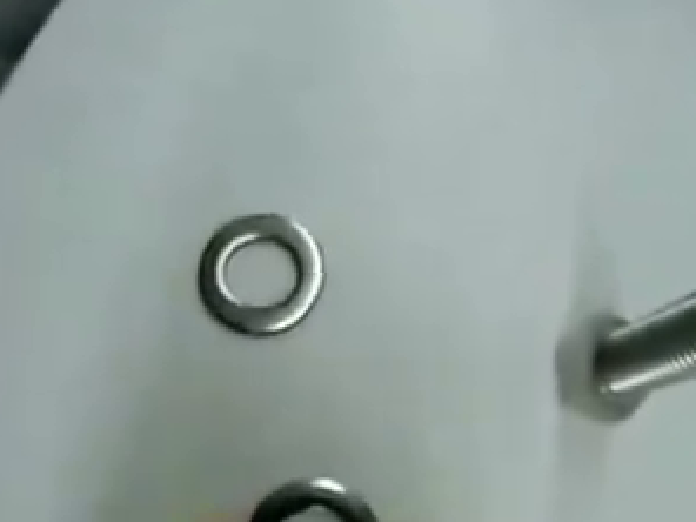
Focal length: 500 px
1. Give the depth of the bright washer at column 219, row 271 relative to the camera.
14.0 cm.
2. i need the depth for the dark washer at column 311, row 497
12.4 cm.
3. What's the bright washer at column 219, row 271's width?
3.6 cm.
